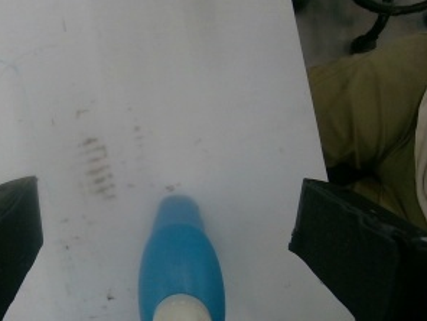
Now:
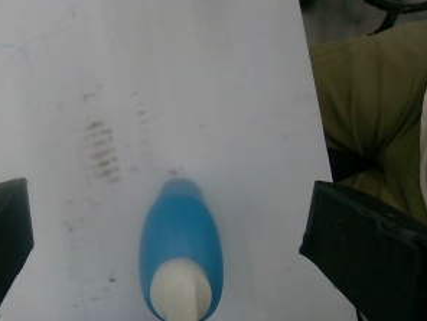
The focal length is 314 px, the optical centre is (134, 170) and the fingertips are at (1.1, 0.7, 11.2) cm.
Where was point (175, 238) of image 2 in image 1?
[176, 272]
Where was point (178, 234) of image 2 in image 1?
[178, 268]
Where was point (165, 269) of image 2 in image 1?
[166, 308]
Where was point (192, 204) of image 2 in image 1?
[192, 233]
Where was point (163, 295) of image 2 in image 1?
out of view
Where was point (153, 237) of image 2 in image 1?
[153, 269]
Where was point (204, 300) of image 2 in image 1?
out of view
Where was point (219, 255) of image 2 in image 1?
[220, 280]
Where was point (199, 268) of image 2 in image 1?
[201, 304]
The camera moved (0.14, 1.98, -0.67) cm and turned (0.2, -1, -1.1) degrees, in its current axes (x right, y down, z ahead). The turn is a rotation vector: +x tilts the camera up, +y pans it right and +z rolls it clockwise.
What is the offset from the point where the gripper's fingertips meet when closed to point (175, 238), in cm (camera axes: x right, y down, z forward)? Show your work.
Same point in image 1: (176, 272)
Lens distortion: small
With the camera's turn undone = (176, 272) rotated by (-0.2, 1, 1.1) degrees = (180, 274)
Parallax in y = 274 - 238 = 36 px
Pixels from centre = 274 - 170 = 104 px
Depth = (focal length × move down - pixels from centre × move ahead) / parallax = (314 × 1.98 - 104 × (-0.67)) / 36 = (621.72 - (-69.68)) / 36 = 691.4 / 36 = 19.2 cm
Right of the camera = (x - centre x) × depth / focal length = (175 - 134) × 19.2 / 314 = 2.5 cm
Down from the camera = (y - centre y) × depth / focal length = (238 - 170) × 19.2 / 314 = 4.2 cm
Offset = (right, down, depth) - fingertips = (2.5, 4.2, 19.2) - (1.1, 0.7, 11.2) = (1.4, 3.5, 8.0) cm
If I closed now, would that point be between the fingertips? no
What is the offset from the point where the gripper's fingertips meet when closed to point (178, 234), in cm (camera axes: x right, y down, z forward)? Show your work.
Same point in image 1: (178, 268)
Lens distortion: small
With the camera's turn undone = (178, 268) rotated by (-0.2, 1, 1.1) degrees = (182, 270)
Parallax in y = 270 - 234 = 36 px
Pixels from centre = 270 - 170 = 100 px
Depth = (focal length × move down - pixels from centre × move ahead) / parallax = (314 × 1.98 - 100 × (-0.67)) / 36 = (621.72 - (-67)) / 36 = 688.72 / 36 = 19.1 cm
Right of the camera = (x - centre x) × depth / focal length = (178 - 134) × 19.1 / 314 = 2.7 cm
Down from the camera = (y - centre y) × depth / focal length = (234 - 170) × 19.1 / 314 = 3.9 cm
Offset = (right, down, depth) - fingertips = (2.7, 3.9, 19.1) - (1.1, 0.7, 11.2) = (1.6, 3.2, 7.9) cm
If I closed now, would that point be between the fingertips? no
